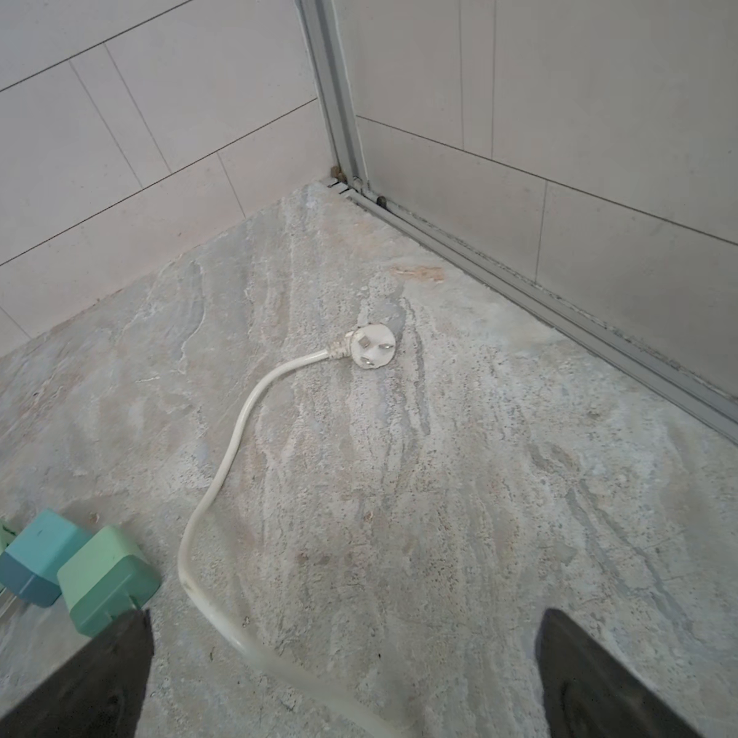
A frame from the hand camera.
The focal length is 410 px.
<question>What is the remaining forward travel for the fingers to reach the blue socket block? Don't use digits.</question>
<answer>Five inches.</answer>
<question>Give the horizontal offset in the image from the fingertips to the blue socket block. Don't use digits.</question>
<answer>Seven inches left.</answer>
